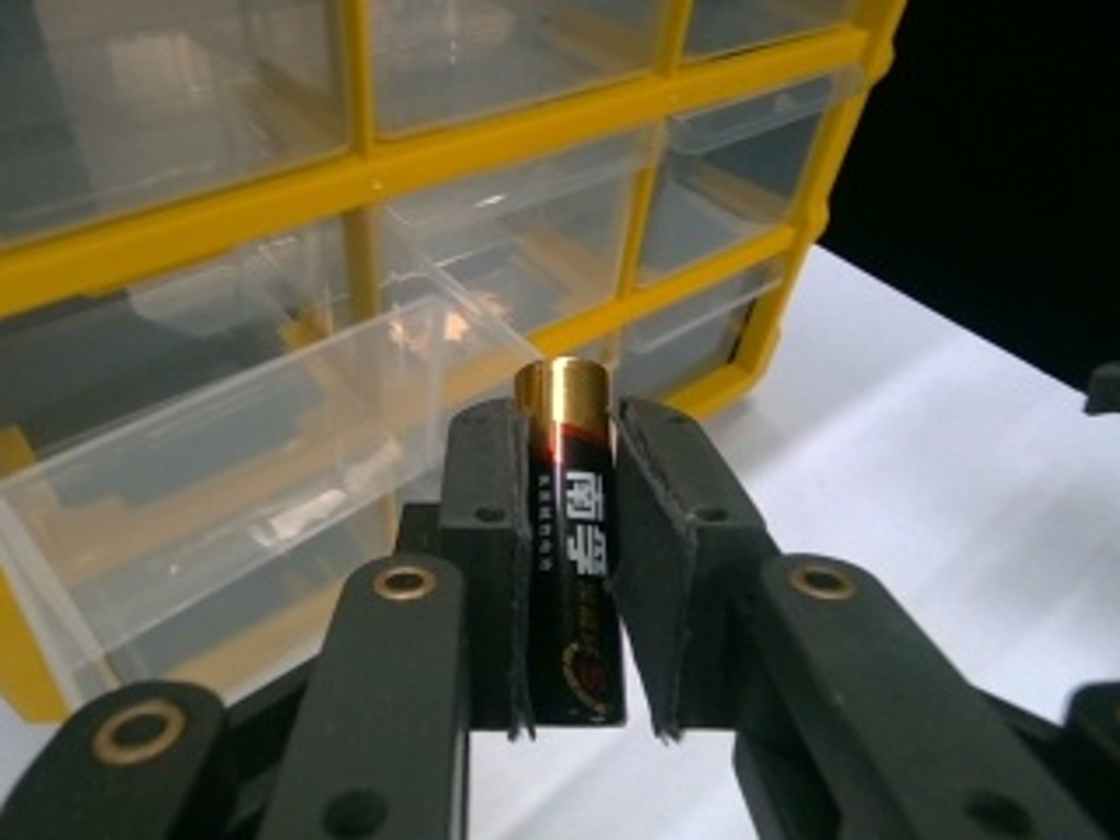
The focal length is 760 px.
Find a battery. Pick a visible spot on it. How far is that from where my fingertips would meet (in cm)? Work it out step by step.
Where the fingertips would meet: at (556, 463), depth ~ 11.2 cm
Battery: at (561, 386), depth ~ 9.4 cm
Forward = object depth - fingertip depth = 9.4 - 11.2 = -1.8 cm
Right of the fingertips ~ -0.1 cm
Down from the fingertips ~ -1.1 cm
Distance = sqrt(forward**2 + right**2 + down**2) = sqrt((-1.8)**2 + (-0.1)**2 + (-1.1)**2) = 2.1 cm
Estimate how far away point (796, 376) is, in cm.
48.1
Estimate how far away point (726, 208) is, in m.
0.337
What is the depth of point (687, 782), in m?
0.302
